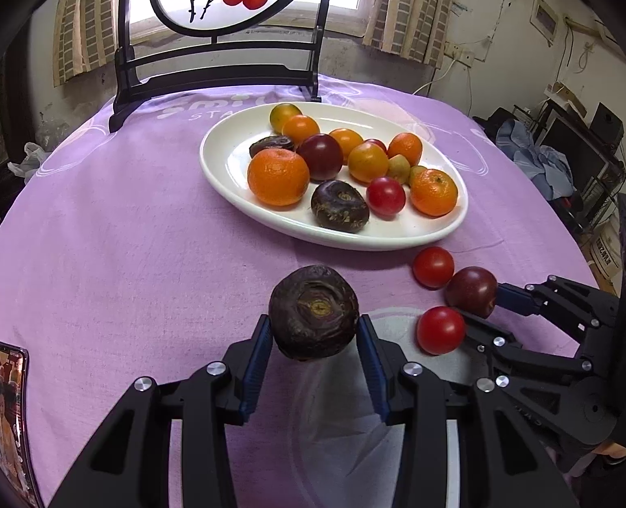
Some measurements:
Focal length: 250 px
Q1. Which is closest to the camera between pixel 473,118 and pixel 345,100?
[A] pixel 473,118 [B] pixel 345,100
A1. B

Q2. So how far is pixel 206,389 from pixel 365,133?
[A] 1245 mm [B] 317 mm [C] 2465 mm [D] 628 mm
A2. B

Q3. how far between pixel 473,118 and pixel 345,100
[A] 1031 mm [B] 2069 mm [C] 514 mm [D] 4152 mm
A3. A

Q4. i need the depth for pixel 185,88
[A] 323 mm [B] 211 mm
A4. A

